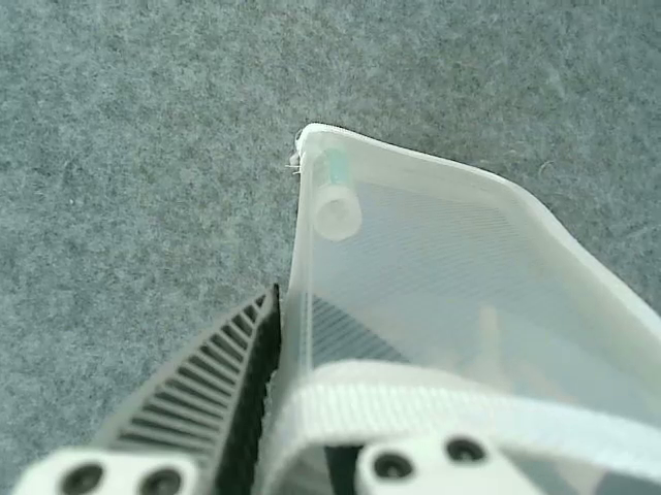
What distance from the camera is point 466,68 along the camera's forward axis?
0.31 meters

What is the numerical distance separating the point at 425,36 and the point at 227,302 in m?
0.21

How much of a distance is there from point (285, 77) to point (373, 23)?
69 millimetres

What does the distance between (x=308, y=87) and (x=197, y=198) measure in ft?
0.31

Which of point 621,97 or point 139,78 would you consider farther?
point 621,97

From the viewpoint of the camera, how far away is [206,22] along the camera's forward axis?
261 mm

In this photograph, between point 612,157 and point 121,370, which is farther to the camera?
point 612,157

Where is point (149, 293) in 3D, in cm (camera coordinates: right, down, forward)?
(-9.4, 2.3, 24.3)

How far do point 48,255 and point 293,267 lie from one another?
0.12 meters

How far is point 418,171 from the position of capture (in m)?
0.29

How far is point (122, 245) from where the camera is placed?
0.24 m

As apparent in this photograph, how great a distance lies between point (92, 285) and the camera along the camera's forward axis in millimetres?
236

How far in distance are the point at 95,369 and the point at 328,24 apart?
234mm

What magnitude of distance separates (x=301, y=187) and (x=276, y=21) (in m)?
0.10

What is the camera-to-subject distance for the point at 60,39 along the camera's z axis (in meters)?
0.24

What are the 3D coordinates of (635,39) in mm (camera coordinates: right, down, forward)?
(234, -161, 355)

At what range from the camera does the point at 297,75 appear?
0.899ft

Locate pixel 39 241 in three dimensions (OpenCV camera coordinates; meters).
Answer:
(-0.143, -0.004, 0.231)

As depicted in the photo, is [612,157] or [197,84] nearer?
[197,84]

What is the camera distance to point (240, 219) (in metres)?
0.26

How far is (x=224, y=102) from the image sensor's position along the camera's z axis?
0.26 metres
